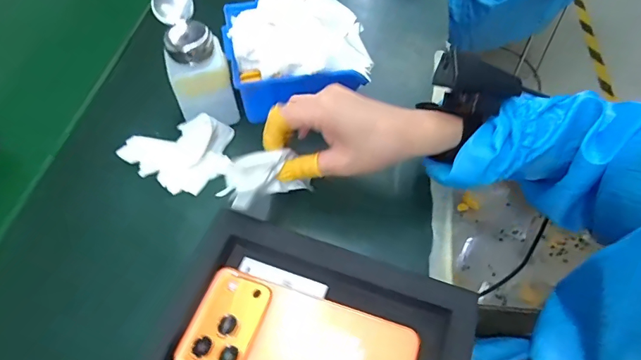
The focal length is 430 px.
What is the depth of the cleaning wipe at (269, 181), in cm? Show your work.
Endpoints: (218, 195), (312, 157)
Physical span ≈ 8.2 cm
Span in the image = √((312 - 218)² + (195 - 157)²) = 101 px
Depth = focal length × physical span / span in the image = 430 × 8.2 / 101 = 34.9 cm
